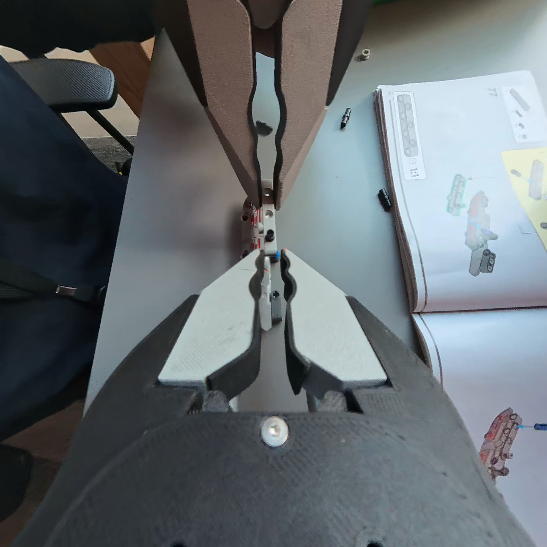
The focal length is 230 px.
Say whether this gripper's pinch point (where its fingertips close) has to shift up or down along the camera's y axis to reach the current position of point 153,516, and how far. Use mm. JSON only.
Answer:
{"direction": "down", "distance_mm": 55}

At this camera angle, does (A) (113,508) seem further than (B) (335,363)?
No

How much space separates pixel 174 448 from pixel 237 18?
151 millimetres

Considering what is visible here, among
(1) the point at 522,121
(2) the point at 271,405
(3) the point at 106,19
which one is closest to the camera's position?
(2) the point at 271,405

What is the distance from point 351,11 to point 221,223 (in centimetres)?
14.3

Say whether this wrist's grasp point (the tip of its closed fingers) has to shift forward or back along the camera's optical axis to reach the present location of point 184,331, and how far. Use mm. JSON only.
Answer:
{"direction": "back", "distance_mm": 74}

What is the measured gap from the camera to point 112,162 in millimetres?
1175

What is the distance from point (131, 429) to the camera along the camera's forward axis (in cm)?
5.3

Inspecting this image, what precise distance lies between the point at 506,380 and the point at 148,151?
33.0 cm

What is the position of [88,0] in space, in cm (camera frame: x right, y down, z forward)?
(-16.6, -24.6, 20.7)

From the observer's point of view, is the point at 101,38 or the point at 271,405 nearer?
the point at 271,405

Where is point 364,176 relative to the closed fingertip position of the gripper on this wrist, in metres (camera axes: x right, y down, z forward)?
(0.076, -0.067, 0.040)

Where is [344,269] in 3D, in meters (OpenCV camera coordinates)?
(0.055, -0.003, 0.179)

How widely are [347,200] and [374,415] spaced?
168 mm

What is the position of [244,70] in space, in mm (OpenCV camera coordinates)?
(-13, -94, 106)

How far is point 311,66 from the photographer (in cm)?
10.7

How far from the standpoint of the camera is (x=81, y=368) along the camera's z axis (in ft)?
0.768

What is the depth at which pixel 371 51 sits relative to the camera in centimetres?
21.5

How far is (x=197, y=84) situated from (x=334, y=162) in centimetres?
12.5

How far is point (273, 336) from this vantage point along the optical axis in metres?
0.174

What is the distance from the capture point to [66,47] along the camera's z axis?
24.3 cm

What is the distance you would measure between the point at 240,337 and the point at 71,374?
0.817 ft

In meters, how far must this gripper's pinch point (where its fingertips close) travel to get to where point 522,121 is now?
0.230

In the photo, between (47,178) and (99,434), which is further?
(47,178)

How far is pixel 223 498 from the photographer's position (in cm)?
4.1

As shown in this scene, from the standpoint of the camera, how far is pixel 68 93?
35.3 centimetres

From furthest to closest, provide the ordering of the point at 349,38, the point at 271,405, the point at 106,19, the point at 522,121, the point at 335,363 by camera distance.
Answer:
the point at 106,19 > the point at 522,121 > the point at 271,405 > the point at 349,38 > the point at 335,363
